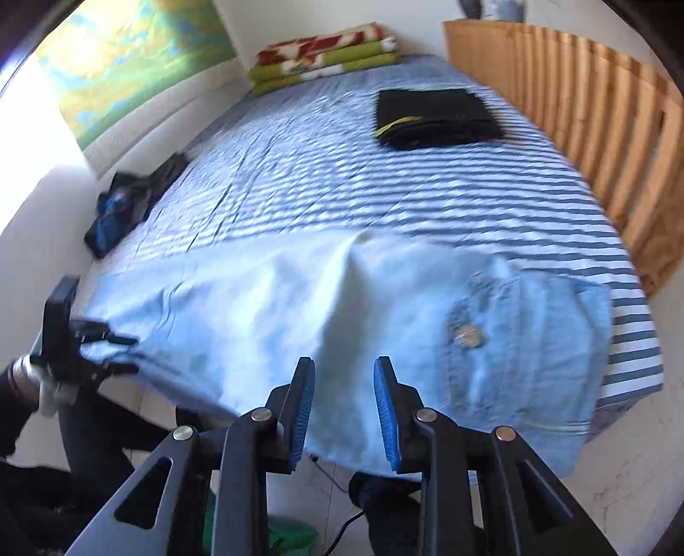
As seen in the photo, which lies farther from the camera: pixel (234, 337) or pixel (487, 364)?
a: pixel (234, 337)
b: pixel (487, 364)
a
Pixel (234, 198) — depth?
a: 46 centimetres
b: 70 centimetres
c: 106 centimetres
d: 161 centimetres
a
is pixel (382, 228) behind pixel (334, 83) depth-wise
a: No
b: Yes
a
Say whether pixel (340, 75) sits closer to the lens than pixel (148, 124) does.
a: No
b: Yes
a
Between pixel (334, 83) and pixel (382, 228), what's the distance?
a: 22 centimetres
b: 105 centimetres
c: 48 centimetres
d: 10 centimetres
b
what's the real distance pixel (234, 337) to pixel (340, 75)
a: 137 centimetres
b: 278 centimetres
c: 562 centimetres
a
